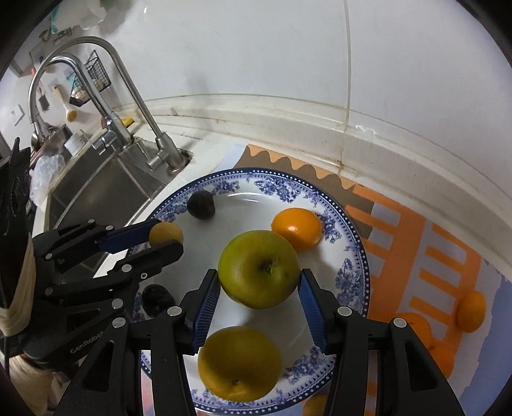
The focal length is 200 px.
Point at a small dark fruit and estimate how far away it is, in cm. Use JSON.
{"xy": [200, 205], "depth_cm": 17.2}
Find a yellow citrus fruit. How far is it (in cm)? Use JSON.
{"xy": [239, 363], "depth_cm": 7.9}
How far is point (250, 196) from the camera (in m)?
0.184
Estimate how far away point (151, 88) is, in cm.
30.3
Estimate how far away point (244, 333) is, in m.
0.094
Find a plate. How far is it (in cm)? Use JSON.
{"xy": [249, 197], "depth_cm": 18.4}
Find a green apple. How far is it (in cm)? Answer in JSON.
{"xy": [258, 265], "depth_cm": 9.6}
